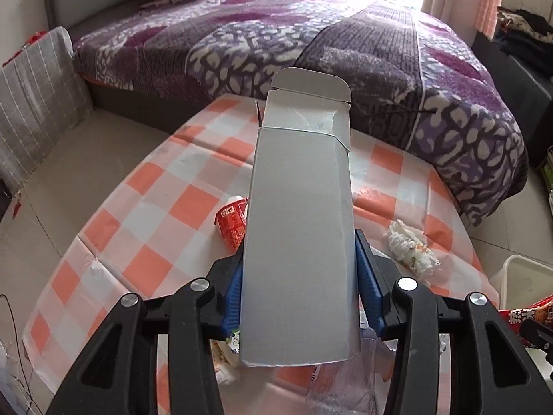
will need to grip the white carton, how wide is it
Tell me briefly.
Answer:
Close to 4.6cm.
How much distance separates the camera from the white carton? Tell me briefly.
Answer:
Looks like 8.3cm.
